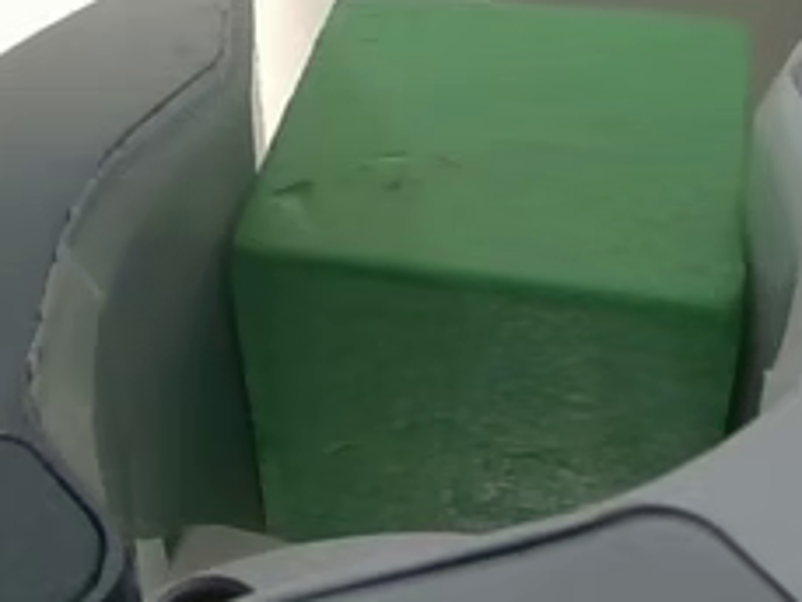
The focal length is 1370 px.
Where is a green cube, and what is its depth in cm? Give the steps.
Pixel: (488, 236)
Opposite edges: (236, 265), (744, 277)
Size in the image = √((744 − 236)² + (277 − 265)²) = 508 px
Physical size ≈ 3.7 cm
Distance from the camera = focal length × physical size / size in the image = 1370 × 3.7 / 508 = 10.0 cm
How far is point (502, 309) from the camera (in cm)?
10.0
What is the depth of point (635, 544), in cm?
6.1
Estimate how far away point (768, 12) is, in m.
0.19
